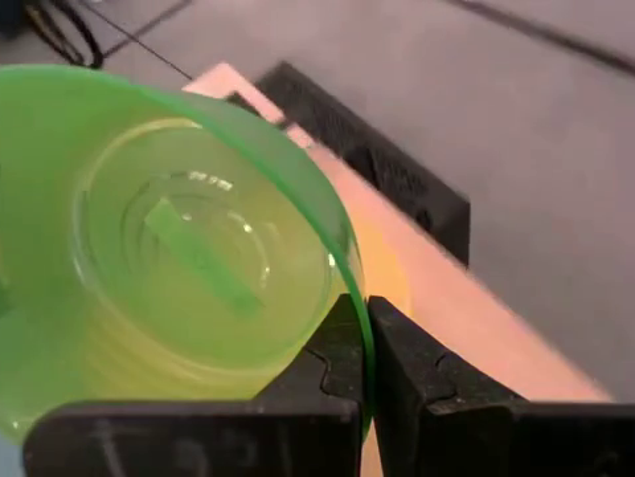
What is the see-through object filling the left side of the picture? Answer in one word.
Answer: Bowl
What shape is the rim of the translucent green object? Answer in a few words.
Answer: Round, like a circle
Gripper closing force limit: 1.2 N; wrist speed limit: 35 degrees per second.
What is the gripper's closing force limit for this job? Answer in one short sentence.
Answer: The closing force limit is 1.2 N.
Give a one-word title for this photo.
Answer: Grasping
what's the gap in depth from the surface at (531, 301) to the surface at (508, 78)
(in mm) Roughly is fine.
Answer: My estimate is 450 millimetres.
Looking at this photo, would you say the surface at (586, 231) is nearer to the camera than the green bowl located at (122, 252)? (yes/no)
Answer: no
